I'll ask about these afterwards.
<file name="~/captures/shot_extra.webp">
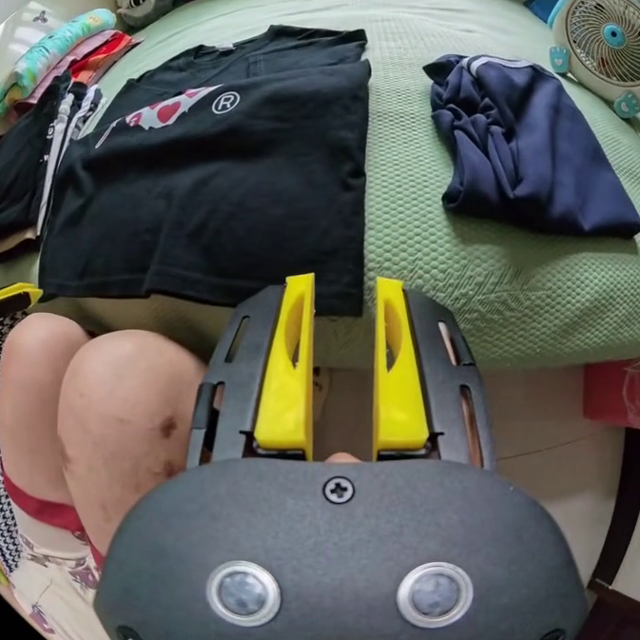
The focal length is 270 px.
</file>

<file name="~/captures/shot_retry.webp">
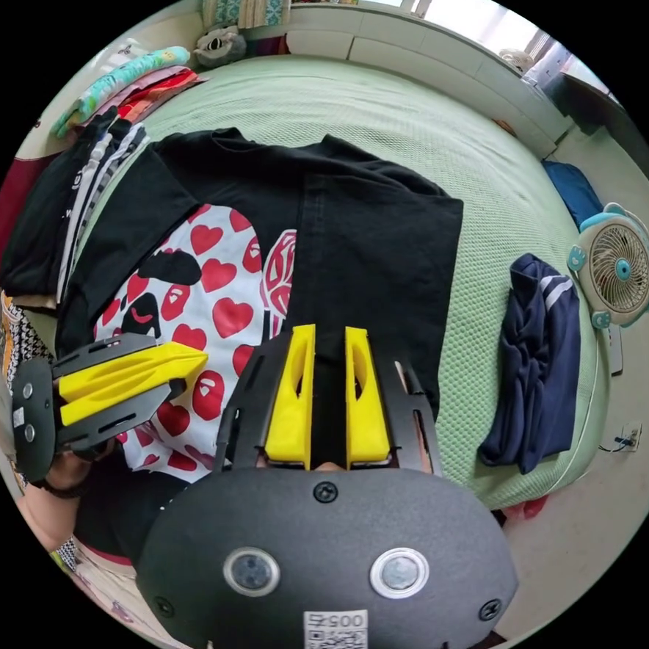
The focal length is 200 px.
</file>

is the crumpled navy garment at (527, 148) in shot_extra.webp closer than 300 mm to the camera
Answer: Yes.
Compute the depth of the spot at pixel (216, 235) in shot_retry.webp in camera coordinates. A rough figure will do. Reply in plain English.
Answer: Seen from the camera, the spot at pixel (216, 235) in shot_retry.webp lies at a depth of 193 mm.
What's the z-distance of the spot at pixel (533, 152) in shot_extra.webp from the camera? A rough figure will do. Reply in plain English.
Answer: In camera coordinates, the spot at pixel (533, 152) in shot_extra.webp has a depth of 159 mm.
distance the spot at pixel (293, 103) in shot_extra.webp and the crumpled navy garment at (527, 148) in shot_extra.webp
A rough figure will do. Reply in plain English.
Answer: Measured point to point, the spot at pixel (293, 103) in shot_extra.webp and the crumpled navy garment at (527, 148) in shot_extra.webp are 248 mm apart.
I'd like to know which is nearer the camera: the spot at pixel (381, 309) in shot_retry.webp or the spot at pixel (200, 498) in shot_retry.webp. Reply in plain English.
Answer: Between the spot at pixel (381, 309) in shot_retry.webp and the spot at pixel (200, 498) in shot_retry.webp, the lens is nearest to the spot at pixel (200, 498) in shot_retry.webp.
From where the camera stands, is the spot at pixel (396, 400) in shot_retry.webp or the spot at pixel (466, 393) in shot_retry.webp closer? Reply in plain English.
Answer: The nearer to the camera, of the spot at pixel (396, 400) in shot_retry.webp and the spot at pixel (466, 393) in shot_retry.webp, is the spot at pixel (396, 400) in shot_retry.webp.
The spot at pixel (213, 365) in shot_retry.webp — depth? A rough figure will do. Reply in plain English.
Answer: The spot at pixel (213, 365) in shot_retry.webp lies at roughly 160 mm from the camera.
